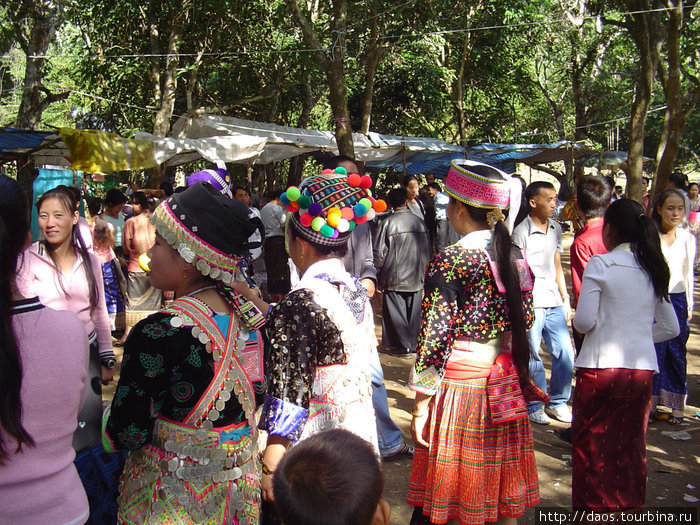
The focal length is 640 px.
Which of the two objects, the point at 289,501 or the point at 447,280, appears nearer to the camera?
the point at 289,501

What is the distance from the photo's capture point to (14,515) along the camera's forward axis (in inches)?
64.4

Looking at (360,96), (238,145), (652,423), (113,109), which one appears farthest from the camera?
(360,96)

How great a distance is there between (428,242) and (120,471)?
5669mm

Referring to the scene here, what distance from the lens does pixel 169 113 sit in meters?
14.6

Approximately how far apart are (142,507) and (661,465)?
4.02 m

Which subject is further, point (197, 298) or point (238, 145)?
point (238, 145)

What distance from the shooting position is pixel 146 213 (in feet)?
25.6

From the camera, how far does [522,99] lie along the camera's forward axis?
26484 mm

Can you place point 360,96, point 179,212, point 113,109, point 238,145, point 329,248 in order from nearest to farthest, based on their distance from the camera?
point 179,212 < point 329,248 < point 238,145 < point 113,109 < point 360,96

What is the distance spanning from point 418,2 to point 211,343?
1234 centimetres

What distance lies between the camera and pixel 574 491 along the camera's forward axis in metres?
3.47

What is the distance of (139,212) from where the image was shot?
27.0 feet

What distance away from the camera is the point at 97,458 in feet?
7.54

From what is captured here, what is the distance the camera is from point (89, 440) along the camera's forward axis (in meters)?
2.60

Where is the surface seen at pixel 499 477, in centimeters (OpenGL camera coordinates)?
(66, -95, -283)

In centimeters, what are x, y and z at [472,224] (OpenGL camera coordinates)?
(57, 18, -299)

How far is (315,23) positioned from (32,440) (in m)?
16.2

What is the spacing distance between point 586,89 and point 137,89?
62.2ft

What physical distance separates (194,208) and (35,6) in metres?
12.9

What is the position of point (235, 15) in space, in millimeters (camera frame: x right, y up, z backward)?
(-2821, 6085, -15828)

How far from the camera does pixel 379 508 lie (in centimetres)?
161

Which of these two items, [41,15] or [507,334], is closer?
[507,334]
